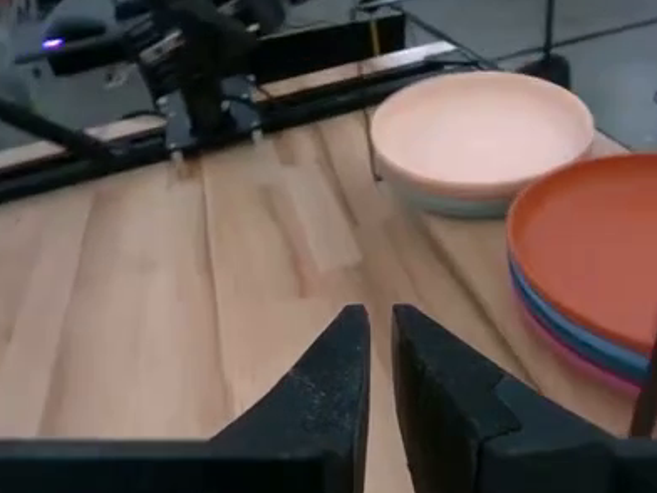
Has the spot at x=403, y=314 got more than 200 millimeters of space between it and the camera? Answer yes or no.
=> No
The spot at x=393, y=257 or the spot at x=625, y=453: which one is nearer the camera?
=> The spot at x=625, y=453
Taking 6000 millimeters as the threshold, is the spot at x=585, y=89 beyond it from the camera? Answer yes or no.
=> No
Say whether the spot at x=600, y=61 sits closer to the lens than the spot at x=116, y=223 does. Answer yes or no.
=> No
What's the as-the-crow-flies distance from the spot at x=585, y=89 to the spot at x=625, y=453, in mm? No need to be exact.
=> 2837 millimeters
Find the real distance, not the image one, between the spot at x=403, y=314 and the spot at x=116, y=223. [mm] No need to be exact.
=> 571 millimeters
